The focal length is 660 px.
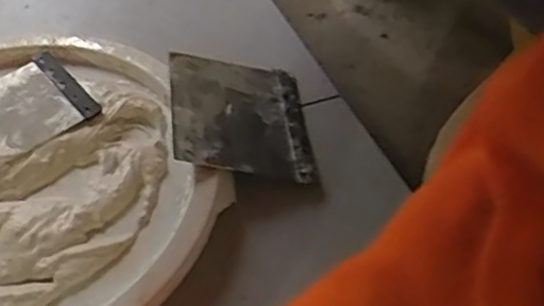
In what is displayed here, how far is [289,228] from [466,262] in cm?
26.0

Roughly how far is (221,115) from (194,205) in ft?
0.282

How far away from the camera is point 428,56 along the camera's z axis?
1.989 feet

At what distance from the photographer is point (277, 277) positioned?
0.427m

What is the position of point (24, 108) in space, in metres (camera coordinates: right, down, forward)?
(-0.184, -0.033, 0.477)

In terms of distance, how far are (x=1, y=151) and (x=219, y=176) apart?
15.4cm

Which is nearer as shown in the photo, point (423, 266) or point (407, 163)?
point (423, 266)

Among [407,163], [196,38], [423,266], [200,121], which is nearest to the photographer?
[423,266]

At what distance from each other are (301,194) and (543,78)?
30.6 centimetres

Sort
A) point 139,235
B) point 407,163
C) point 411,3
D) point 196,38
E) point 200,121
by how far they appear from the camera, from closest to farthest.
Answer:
point 139,235, point 200,121, point 407,163, point 196,38, point 411,3

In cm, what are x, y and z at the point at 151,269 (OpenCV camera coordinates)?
(-7.3, 7.0, 39.6)

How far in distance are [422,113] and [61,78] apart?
291 mm

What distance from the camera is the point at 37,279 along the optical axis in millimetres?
394

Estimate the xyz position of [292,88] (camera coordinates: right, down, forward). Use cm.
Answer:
(1.6, -5.2, 53.6)

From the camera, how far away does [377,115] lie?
0.558 m

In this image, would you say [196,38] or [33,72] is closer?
[33,72]

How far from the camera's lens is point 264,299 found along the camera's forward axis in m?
0.416

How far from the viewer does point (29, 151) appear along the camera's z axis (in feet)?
1.488

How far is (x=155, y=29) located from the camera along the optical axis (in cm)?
58.9

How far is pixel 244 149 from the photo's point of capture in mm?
469

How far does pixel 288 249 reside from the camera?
0.442 meters

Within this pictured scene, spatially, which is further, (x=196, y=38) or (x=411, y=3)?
(x=411, y=3)

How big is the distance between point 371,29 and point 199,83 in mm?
208
